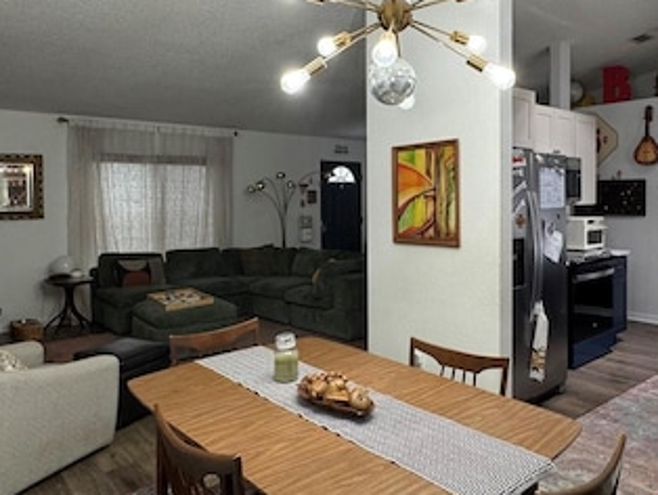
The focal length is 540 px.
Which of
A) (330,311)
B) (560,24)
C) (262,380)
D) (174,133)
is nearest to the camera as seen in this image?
(262,380)

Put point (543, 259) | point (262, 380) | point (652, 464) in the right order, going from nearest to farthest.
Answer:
1. point (262, 380)
2. point (652, 464)
3. point (543, 259)

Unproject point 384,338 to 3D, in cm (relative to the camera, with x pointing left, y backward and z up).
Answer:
(-40, -381, -61)

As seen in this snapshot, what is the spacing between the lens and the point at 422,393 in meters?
2.05

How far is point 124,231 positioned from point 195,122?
1.63 metres

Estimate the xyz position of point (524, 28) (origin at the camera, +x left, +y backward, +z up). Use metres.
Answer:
(-1.82, -4.76, 2.03)

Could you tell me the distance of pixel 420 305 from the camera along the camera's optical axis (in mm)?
3561

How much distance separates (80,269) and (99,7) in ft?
10.7

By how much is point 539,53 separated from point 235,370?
15.6 feet

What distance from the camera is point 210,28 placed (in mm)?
4501

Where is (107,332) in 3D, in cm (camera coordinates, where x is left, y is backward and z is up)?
(237, -605, -88)

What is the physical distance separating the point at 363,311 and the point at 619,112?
3825 millimetres

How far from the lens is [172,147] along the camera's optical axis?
6.93m

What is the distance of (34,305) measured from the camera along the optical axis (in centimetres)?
617

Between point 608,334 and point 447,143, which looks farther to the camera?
point 608,334

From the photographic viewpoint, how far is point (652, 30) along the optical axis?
16.4 ft

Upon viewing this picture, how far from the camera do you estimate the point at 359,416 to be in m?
1.83

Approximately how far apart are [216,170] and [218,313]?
2518 millimetres

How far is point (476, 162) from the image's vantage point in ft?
10.3

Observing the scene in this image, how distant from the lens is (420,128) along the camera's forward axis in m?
3.44

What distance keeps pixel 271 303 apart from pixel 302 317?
24.0 inches

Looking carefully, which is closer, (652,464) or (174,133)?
(652,464)

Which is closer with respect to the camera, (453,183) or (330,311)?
(453,183)
